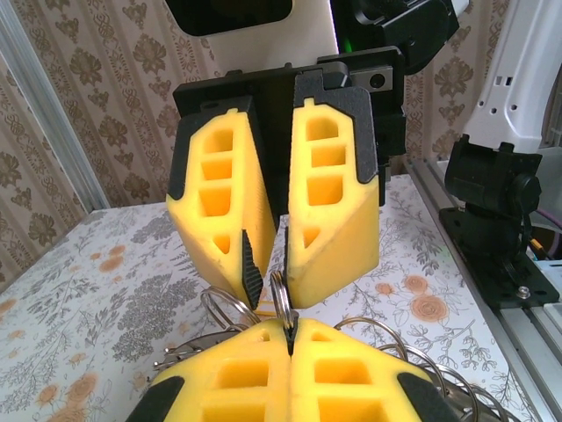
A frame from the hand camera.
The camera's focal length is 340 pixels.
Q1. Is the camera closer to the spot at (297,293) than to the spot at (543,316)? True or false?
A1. True.

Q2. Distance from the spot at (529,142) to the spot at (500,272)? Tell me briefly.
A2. About 0.152 m apart.

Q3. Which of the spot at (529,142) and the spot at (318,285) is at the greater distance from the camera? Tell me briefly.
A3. The farther one is the spot at (529,142).

